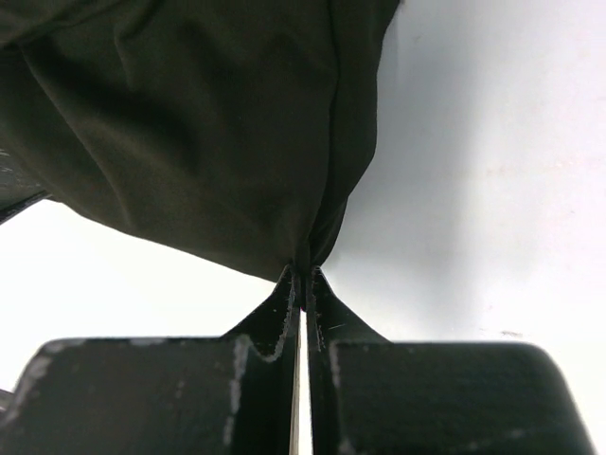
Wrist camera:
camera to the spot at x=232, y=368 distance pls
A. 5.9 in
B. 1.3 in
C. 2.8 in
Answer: B
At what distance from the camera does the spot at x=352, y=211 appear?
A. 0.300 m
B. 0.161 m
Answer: B
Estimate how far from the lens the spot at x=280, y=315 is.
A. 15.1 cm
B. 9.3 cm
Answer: B
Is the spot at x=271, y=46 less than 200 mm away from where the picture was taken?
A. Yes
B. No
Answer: A
